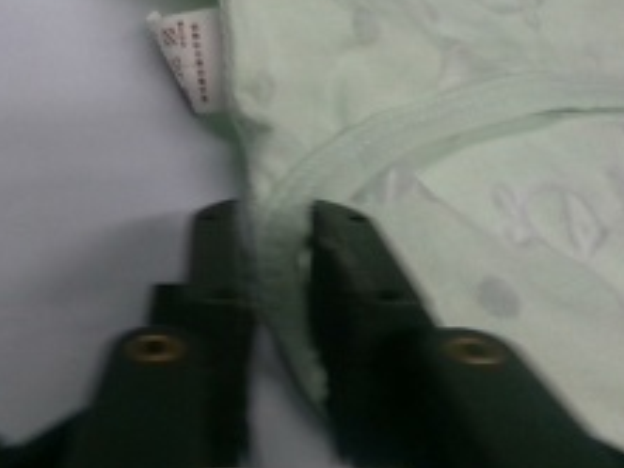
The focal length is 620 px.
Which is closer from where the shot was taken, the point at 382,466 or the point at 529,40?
the point at 382,466

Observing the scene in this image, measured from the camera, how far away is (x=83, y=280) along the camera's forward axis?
0.341 ft

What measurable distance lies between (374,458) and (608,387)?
6.1 cm

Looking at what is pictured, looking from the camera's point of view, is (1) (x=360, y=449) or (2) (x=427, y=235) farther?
(2) (x=427, y=235)

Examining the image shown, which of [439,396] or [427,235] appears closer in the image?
[439,396]

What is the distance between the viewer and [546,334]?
0.12 m

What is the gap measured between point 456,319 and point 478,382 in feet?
0.14

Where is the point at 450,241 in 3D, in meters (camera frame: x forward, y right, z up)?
(0.123, 0.026, -0.001)

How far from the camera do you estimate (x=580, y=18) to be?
0.629ft

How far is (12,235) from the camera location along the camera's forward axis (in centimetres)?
10.2

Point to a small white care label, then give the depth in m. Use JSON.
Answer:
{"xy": [190, 57], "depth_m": 0.112}

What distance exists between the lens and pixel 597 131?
0.17m

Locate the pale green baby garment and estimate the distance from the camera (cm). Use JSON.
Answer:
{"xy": [529, 117], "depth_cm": 16.4}

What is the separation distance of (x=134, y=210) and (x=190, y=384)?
0.193 feet

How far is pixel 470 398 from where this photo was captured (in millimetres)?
65

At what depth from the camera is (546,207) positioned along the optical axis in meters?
0.14

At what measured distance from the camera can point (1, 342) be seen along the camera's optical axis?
0.09 meters

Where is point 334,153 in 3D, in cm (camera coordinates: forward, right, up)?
(11.6, 0.4, 1.5)

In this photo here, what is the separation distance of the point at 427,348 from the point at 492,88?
103 millimetres
